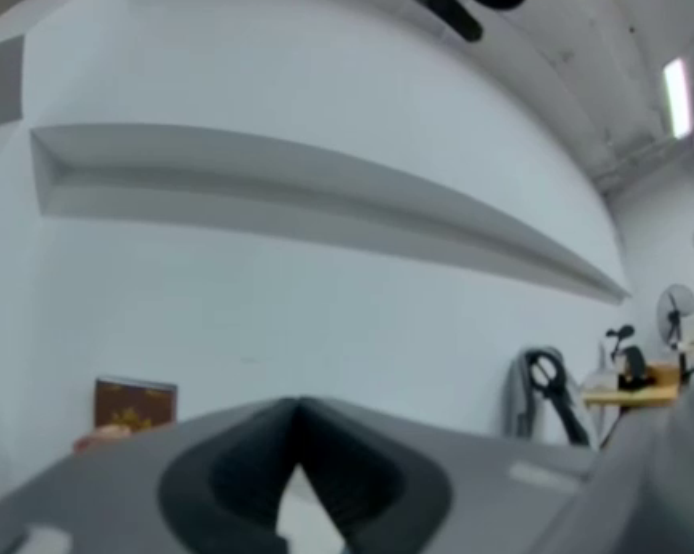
For this image, determine the depth of the spot at pixel (287, 378). (Unit: m) Roughly is fine. 0.48 m.
What distance separates the spot at pixel (455, 188) from the spot at pixel (390, 353), in m? Roughly is fine. 0.47 m.
How much farther from the camera is the spot at pixel (510, 316) than the spot at pixel (460, 180), in m? Roughly is fine. 0.23 m.
Depth of the spot at pixel (268, 375) from the viewer, in m? Roughly is fine. 0.46 m.
distance camera the spot at pixel (276, 242)
(Unit: m) Roughly is fine. 0.55 m.
